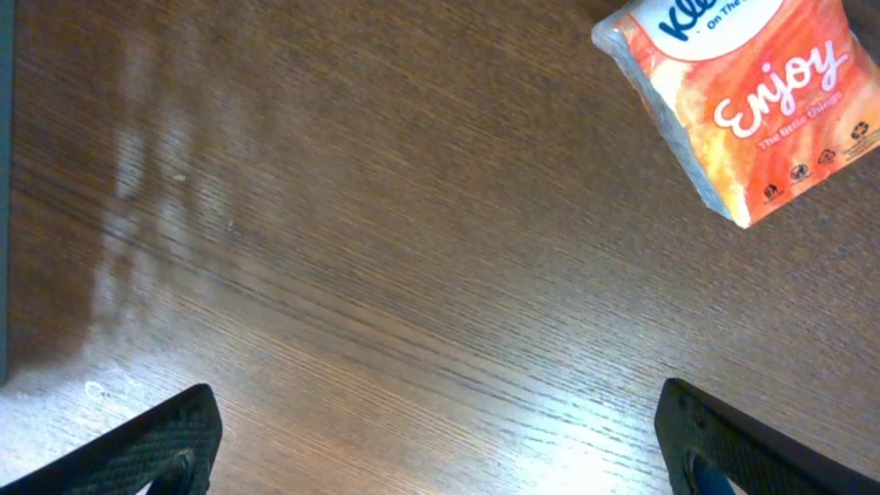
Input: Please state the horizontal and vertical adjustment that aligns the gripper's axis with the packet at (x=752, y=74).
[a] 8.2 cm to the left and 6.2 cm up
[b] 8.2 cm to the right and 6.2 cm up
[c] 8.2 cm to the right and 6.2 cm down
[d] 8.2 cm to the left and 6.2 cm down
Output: [b] 8.2 cm to the right and 6.2 cm up
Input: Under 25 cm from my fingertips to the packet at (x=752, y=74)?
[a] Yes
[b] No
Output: [a] Yes
